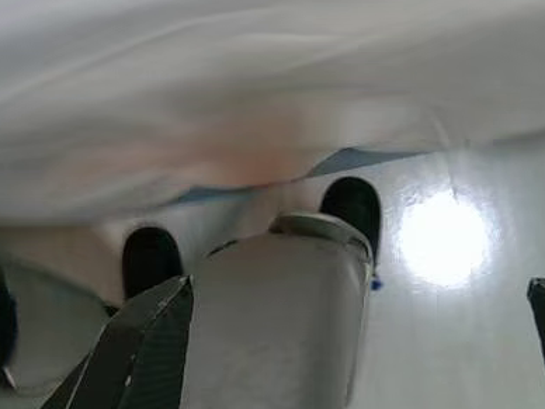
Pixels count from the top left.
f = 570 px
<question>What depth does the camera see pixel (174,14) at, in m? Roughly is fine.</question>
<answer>approximately 0.21m</answer>
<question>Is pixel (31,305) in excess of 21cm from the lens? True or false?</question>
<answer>true</answer>
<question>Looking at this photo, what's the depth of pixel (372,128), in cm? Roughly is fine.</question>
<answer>approximately 35cm</answer>
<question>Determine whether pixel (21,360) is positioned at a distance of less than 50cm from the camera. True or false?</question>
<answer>true</answer>
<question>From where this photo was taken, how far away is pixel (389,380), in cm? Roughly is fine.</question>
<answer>approximately 63cm</answer>
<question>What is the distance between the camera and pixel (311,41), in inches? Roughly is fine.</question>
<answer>approximately 9in</answer>
